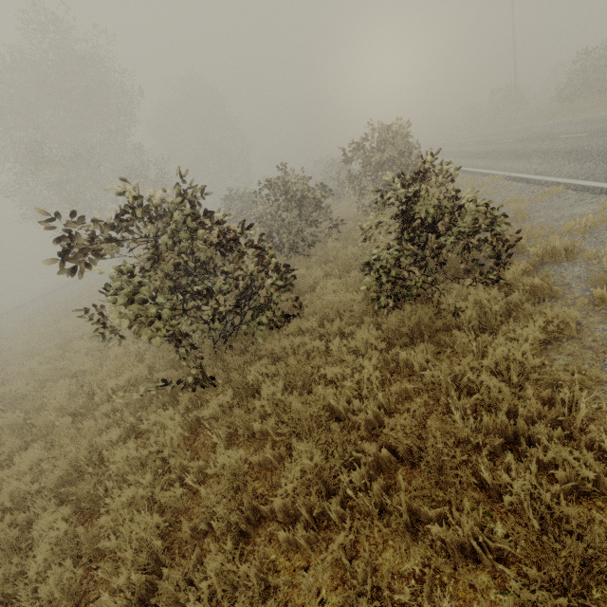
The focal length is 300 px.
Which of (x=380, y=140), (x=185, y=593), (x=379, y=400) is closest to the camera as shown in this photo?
(x=185, y=593)

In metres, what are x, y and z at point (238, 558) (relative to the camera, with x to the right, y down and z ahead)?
(-0.62, 2.43, 2.89)

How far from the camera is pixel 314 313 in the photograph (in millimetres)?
6469

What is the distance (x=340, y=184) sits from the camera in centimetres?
2102

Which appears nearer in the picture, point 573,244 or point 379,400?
point 379,400

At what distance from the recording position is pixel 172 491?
12.4ft

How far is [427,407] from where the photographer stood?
3.88 meters

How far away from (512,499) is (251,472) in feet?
9.44

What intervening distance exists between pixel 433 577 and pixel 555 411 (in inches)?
74.8

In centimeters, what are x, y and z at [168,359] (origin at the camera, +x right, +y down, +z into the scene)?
(-320, 134, 718)

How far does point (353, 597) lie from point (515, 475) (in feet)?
5.14

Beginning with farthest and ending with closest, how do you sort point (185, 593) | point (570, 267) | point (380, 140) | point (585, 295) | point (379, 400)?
point (380, 140), point (570, 267), point (585, 295), point (379, 400), point (185, 593)

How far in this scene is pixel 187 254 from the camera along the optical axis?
6355 millimetres

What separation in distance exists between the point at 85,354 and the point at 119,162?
84.4ft

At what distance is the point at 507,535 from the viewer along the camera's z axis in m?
2.49

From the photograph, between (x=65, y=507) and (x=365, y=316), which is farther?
(x=365, y=316)

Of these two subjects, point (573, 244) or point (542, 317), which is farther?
point (573, 244)

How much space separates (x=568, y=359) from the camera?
3.66 metres

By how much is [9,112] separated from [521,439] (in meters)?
32.5

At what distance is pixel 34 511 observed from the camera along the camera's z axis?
4316 mm
